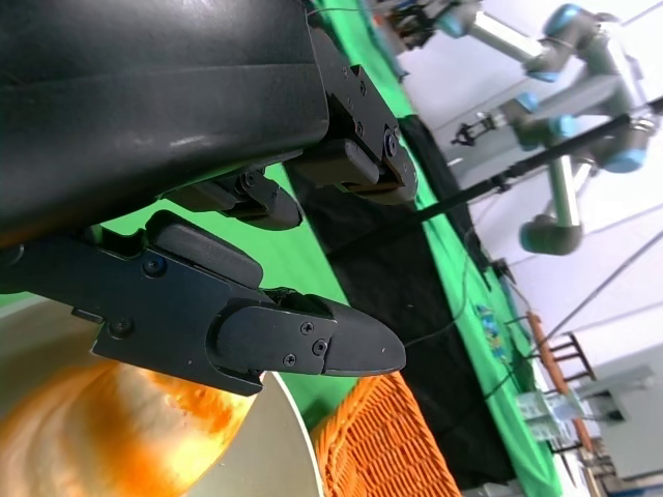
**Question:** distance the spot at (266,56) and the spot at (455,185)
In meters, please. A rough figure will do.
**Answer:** 1.24 m

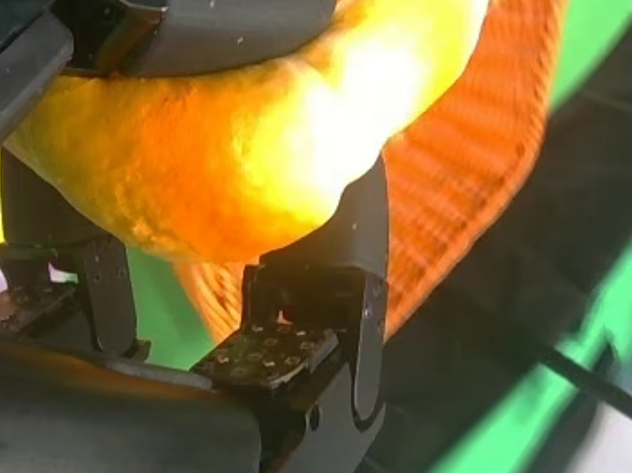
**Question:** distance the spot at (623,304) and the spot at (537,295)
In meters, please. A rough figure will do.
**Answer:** 0.24 m

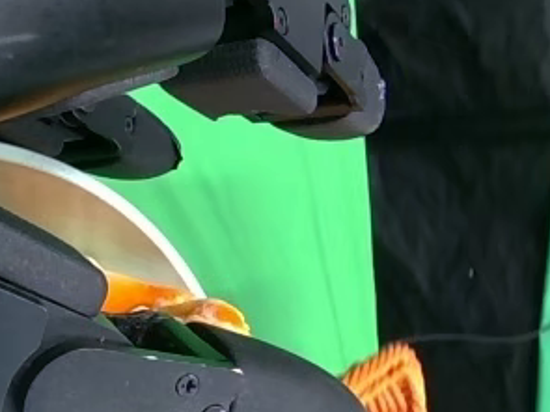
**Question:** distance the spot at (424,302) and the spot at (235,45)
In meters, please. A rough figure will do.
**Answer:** 0.75 m

